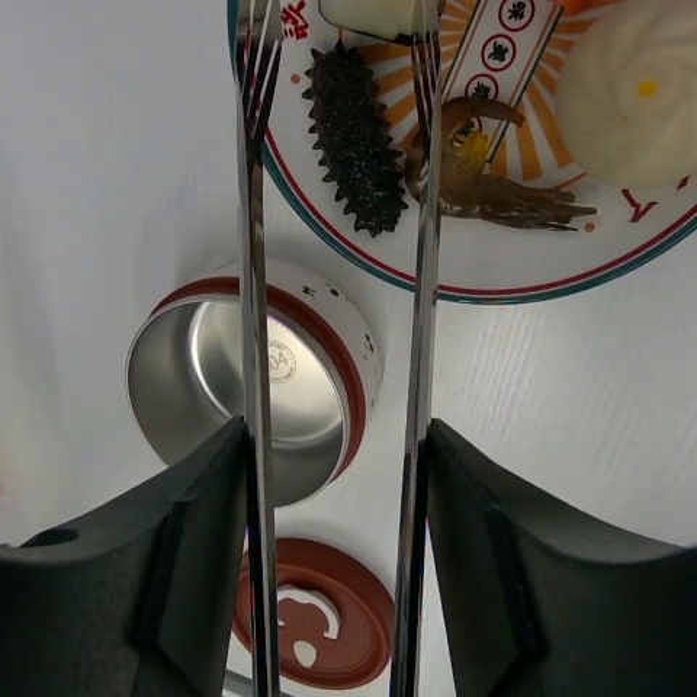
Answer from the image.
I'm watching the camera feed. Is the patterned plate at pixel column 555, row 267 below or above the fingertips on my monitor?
above
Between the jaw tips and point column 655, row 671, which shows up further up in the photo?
the jaw tips
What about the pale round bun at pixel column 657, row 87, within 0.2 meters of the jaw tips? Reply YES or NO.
YES
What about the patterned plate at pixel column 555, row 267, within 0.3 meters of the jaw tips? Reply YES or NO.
YES
